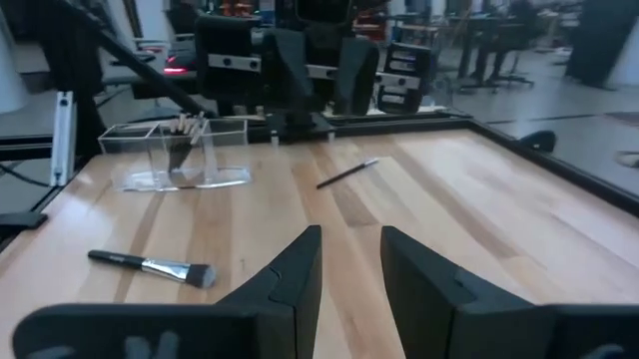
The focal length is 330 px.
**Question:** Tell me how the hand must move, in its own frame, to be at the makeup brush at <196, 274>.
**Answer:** Left 123 mm; down 126 mm; forward 147 mm

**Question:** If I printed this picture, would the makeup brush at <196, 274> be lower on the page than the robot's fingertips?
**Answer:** Yes

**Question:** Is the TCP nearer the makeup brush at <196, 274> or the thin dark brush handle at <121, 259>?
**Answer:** The makeup brush

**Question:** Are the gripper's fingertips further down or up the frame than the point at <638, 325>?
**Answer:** Up

